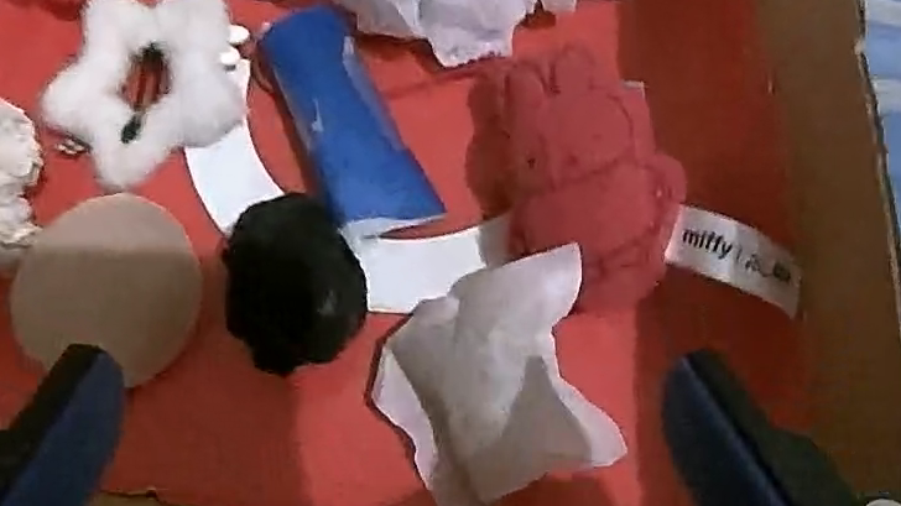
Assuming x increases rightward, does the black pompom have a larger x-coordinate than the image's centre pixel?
No.

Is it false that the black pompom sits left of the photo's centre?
No.

